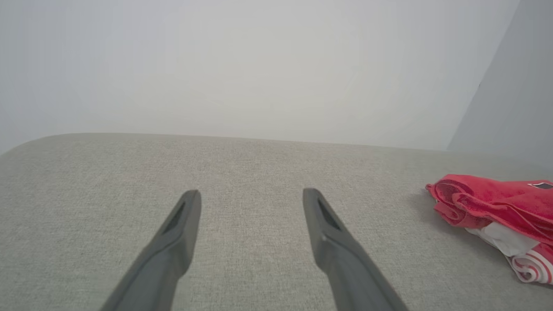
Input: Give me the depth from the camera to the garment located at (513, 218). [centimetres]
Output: 25.6 centimetres.
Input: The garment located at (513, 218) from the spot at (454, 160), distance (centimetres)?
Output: 26.3 centimetres.
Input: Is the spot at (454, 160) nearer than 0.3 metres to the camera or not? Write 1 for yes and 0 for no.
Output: 0
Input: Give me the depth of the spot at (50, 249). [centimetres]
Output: 21.0 centimetres.
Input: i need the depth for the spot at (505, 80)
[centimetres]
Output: 69.3 centimetres.
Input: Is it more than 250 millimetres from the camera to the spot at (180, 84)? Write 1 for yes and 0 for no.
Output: 1
